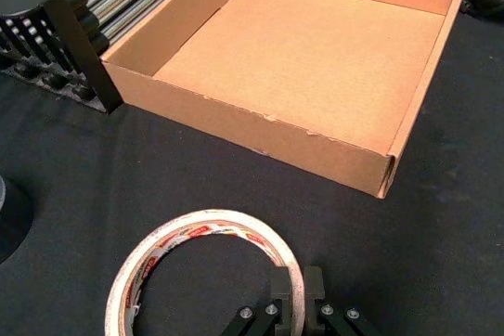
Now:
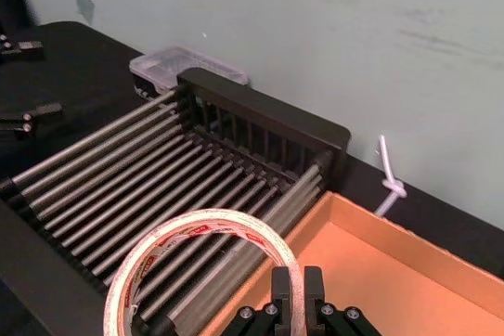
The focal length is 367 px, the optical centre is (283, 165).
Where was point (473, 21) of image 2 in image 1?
out of view
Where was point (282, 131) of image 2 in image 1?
out of view
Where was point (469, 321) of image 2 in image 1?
[391, 15]
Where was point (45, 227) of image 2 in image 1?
out of view
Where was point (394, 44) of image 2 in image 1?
out of view
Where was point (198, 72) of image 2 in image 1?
out of view
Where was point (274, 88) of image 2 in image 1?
out of view
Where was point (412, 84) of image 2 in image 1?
out of view
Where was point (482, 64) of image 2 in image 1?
out of view
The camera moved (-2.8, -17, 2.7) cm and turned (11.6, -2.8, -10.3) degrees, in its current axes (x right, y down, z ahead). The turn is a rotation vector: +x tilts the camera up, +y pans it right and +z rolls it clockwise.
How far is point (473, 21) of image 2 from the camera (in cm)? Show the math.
Match in image 1: out of view, so can't triangulate
Depth by eye ≈ 29.2 cm
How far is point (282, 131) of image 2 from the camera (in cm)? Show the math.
Match in image 1: out of view, so can't triangulate
Depth by eye ≈ 35.1 cm
